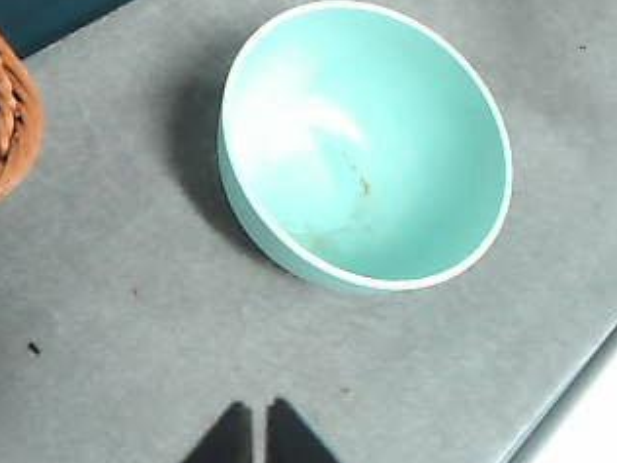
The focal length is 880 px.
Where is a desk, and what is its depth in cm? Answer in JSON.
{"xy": [112, 391], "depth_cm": 32.4}
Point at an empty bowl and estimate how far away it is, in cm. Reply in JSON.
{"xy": [364, 145], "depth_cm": 40.0}
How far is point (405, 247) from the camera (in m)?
0.372
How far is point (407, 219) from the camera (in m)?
0.380
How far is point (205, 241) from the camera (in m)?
0.358
